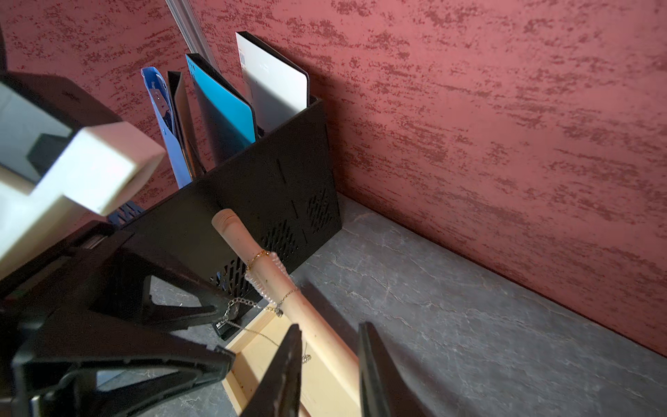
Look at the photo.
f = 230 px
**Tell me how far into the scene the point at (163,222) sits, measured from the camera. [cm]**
23 cm

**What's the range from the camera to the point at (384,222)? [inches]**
20 in

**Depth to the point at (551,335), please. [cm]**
34 cm

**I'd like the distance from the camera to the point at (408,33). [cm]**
26 cm

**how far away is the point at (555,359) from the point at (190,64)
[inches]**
26 in

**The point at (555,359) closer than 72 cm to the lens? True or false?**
True

